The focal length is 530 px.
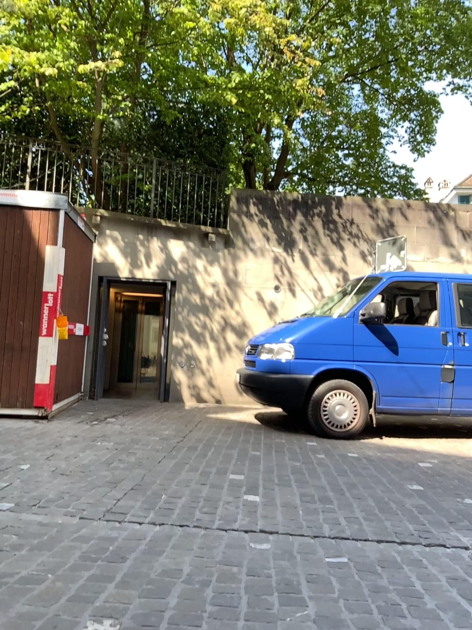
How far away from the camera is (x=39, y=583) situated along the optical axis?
1777 mm

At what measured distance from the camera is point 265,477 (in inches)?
143

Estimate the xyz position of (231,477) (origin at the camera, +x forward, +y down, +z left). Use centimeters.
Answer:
(359, 112, 4)

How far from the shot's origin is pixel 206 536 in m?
2.41

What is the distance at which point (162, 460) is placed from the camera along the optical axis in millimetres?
3984

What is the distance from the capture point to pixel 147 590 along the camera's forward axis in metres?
1.76

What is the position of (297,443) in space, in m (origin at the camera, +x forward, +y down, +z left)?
(4.87, 1.20, -0.56)

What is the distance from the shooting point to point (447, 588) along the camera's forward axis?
76.5 inches

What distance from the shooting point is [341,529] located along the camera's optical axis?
265 centimetres

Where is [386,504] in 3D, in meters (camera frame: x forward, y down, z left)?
(3.17, 1.15, -0.90)

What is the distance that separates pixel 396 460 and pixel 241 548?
249 centimetres

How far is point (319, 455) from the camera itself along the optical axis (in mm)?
4414

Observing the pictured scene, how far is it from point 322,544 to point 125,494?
1218 mm

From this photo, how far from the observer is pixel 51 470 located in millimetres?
3498
